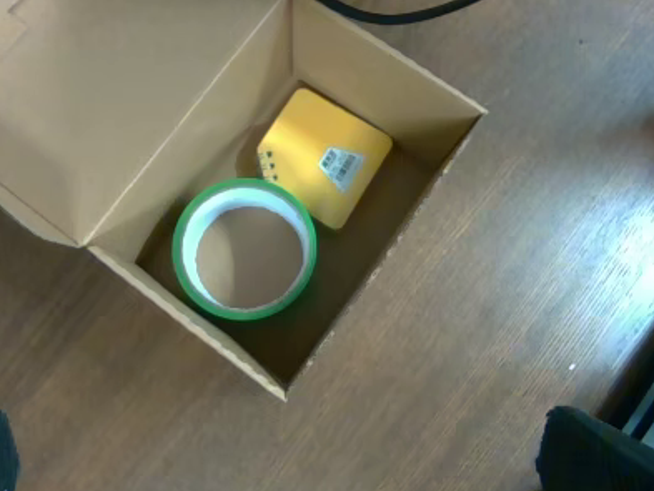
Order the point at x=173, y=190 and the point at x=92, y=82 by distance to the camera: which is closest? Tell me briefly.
the point at x=92, y=82

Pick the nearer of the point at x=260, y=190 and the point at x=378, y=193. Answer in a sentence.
The point at x=260, y=190 is closer.

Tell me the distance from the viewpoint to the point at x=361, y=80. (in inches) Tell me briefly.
Somewhere near 13.9 inches.

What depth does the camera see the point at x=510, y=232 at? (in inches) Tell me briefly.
Roughly 15.7 inches from the viewpoint.

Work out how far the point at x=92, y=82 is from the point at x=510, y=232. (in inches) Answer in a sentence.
The distance is about 11.6 inches.

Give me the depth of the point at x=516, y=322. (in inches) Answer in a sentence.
The depth is 15.2 inches.

